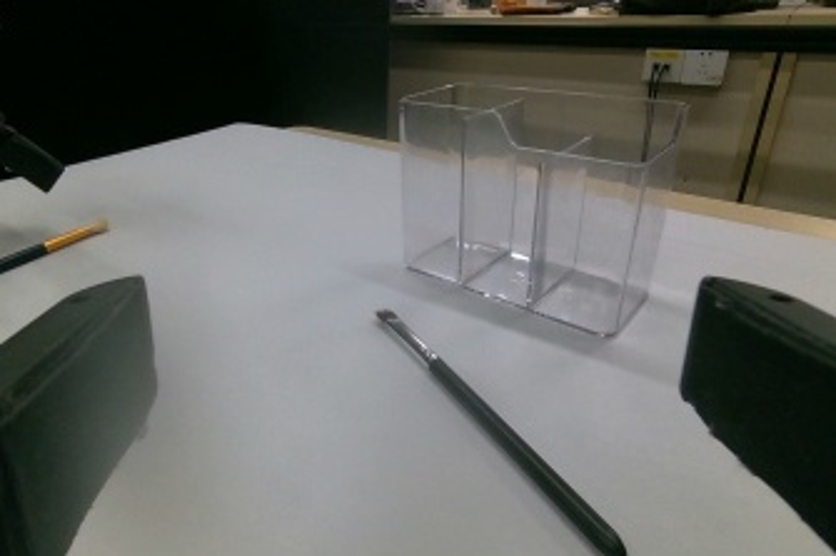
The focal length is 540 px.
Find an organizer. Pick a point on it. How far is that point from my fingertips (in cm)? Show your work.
Where the fingertips would meet: pixel (408, 290), depth ≈ 11.2 cm
Organizer: pixel (540, 165), depth ≈ 24.3 cm
Ahead = object depth - fingertip depth = 24.3 - 11.2 = 13.1 cm
Right of the fingertips ≈ 6.9 cm
Down from the fingertips ≈ -4.8 cm
Distance = √(ahead² + right² + down²) = √(13.1² + 6.9² + (-4.8)²) = 15.6 cm
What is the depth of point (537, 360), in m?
0.245
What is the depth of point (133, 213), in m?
0.441
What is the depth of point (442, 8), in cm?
196.7
